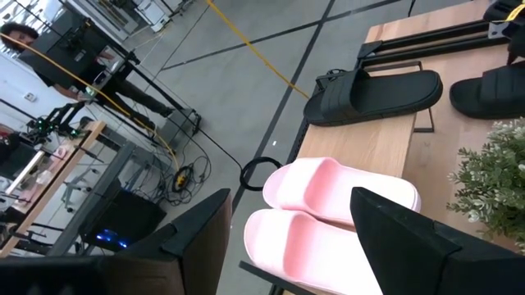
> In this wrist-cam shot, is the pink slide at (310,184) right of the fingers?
yes
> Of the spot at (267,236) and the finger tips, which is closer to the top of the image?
The finger tips are closer to the top edge than the spot at (267,236).
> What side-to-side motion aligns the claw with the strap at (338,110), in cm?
Around 12.2cm to the right.
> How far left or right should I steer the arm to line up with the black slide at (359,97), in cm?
16.6cm to the right, more or less.
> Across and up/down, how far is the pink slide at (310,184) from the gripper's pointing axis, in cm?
Go 5.8cm to the right and 13.2cm down.
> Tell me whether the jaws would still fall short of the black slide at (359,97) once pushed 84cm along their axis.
no
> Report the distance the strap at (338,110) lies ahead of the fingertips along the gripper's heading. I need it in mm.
383mm along the approach axis.
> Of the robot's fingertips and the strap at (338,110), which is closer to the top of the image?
The strap at (338,110) is nearer the top of the image than the robot's fingertips.
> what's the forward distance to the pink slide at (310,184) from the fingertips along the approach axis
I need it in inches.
It's 10.5in.
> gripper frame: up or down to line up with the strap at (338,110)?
Move down.
